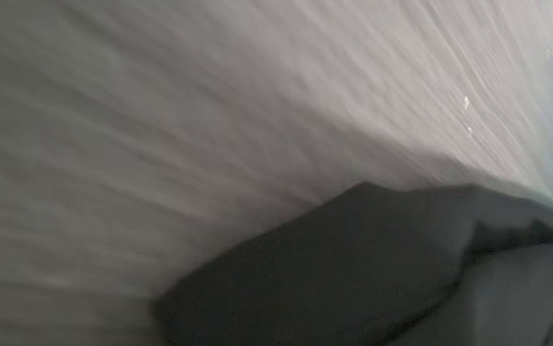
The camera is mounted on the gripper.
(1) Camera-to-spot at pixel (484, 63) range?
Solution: 14.5 centimeters
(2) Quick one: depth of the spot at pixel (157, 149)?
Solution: 7.5 centimeters
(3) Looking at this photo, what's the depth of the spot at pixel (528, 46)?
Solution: 17.4 centimeters
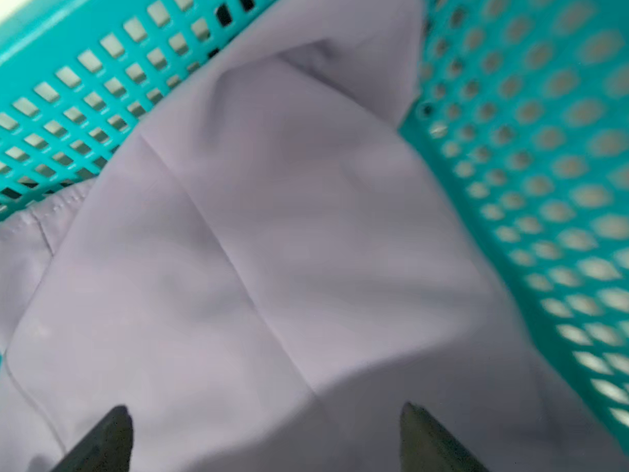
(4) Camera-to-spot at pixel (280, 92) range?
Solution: 14.4 centimeters
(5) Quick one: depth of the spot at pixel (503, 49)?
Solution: 12.5 centimeters
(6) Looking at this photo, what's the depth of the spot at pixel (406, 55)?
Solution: 14.9 centimeters
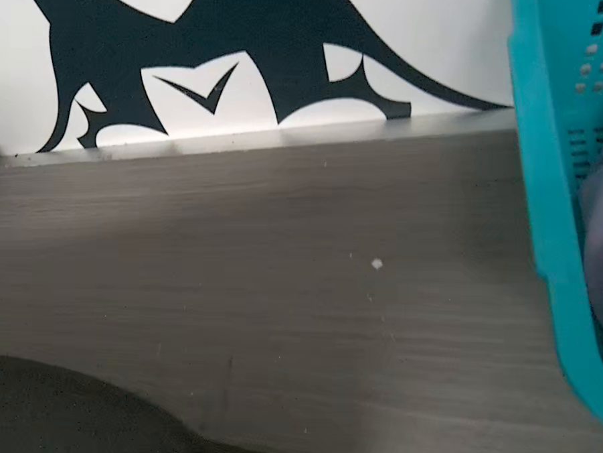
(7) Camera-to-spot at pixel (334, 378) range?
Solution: 31.7 centimeters
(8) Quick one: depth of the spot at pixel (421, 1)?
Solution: 33.8 centimeters
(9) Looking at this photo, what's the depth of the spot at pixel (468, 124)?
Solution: 40.0 centimeters
